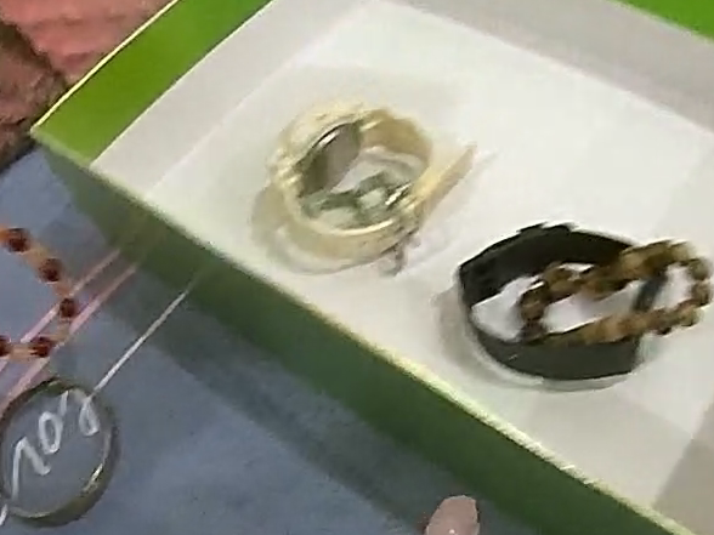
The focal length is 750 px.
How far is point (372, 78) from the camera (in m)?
0.323
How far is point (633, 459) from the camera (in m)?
0.239
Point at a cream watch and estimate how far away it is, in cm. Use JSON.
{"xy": [352, 174], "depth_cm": 29.5}
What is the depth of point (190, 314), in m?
0.278
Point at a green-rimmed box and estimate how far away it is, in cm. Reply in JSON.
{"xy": [636, 91], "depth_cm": 30.7}
